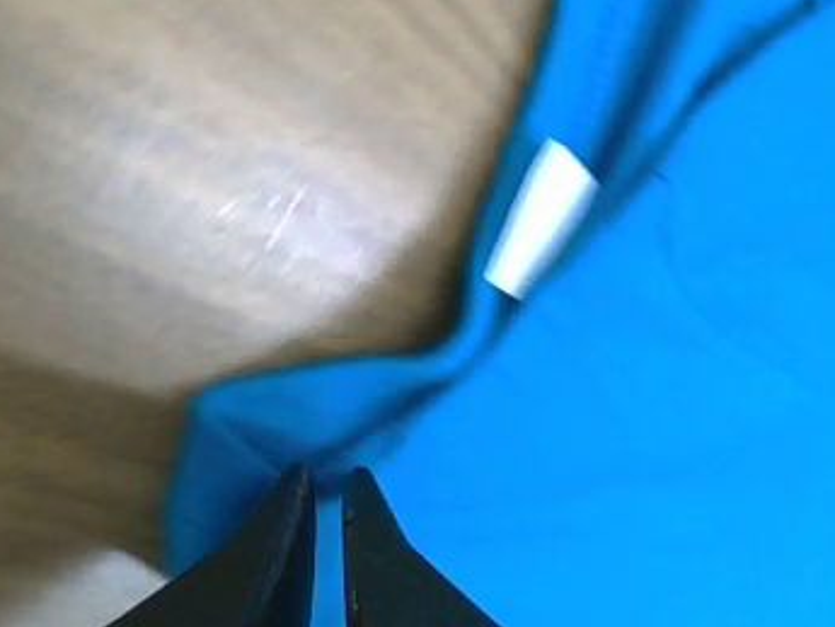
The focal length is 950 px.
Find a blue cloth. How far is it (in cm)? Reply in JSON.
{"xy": [807, 405], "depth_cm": 23.2}
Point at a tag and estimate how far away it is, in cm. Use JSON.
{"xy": [555, 194], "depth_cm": 16.8}
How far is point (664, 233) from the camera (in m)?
0.186
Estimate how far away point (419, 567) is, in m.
0.101
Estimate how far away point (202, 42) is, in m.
0.128
